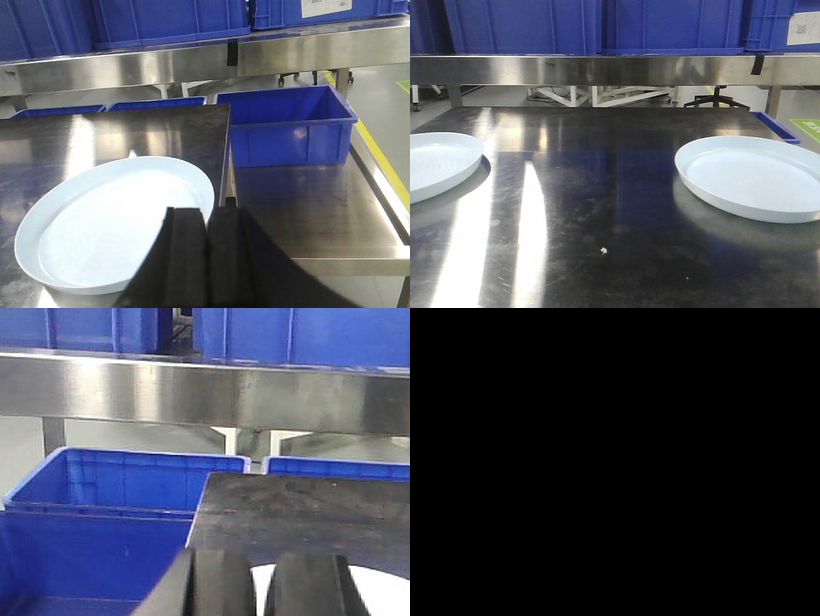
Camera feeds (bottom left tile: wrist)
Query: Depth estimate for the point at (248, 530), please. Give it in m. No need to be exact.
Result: It's 0.51 meters away.
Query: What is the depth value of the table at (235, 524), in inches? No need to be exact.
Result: Its depth is about 21 inches.
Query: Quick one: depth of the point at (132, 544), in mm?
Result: The depth is 1151 millimeters.
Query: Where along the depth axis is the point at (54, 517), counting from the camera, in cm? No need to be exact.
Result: The depth is 116 centimeters.
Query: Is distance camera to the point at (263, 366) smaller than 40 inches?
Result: yes
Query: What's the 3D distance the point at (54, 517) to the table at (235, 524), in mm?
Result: It comes to 694 millimeters.
